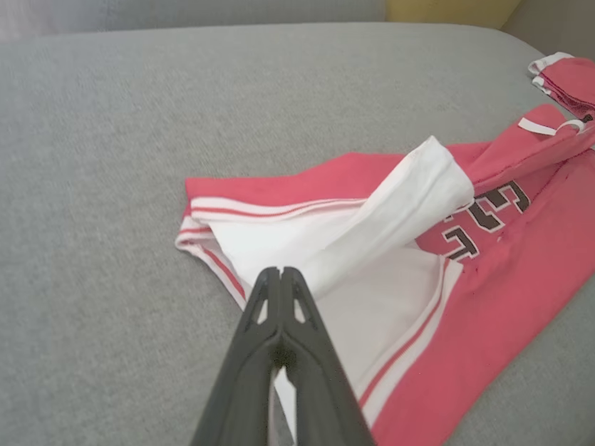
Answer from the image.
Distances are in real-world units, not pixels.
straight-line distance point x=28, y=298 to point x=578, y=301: 15 inches
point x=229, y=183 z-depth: 9 inches
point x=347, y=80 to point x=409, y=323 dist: 9 inches
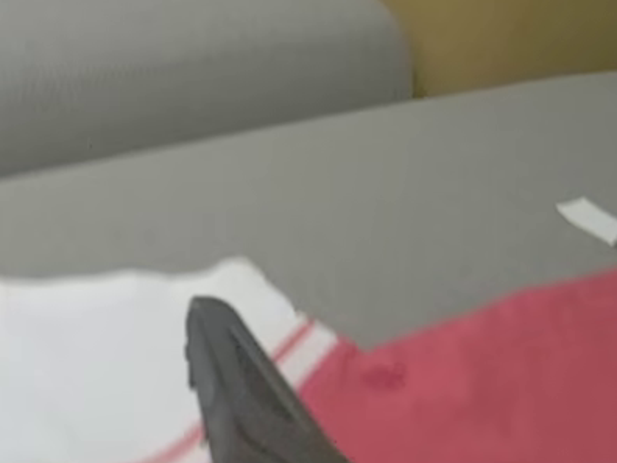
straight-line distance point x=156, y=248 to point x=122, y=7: 15 inches
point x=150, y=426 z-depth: 11 inches
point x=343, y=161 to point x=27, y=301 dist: 9 inches
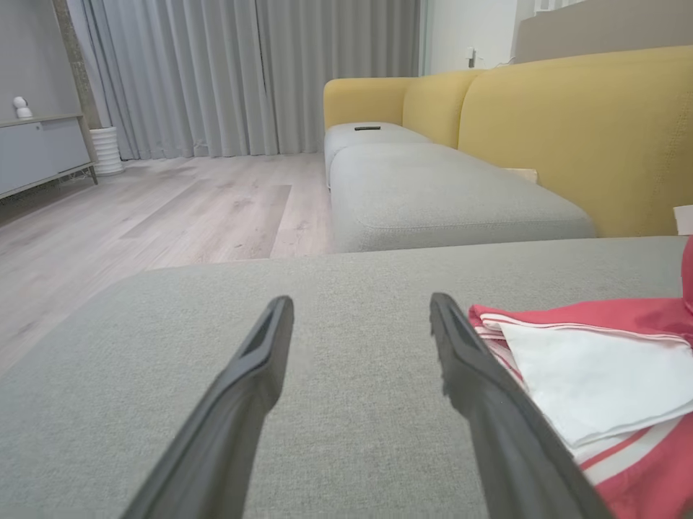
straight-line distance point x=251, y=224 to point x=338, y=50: 99 inches
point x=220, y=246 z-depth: 60 inches
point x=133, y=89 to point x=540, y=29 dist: 141 inches
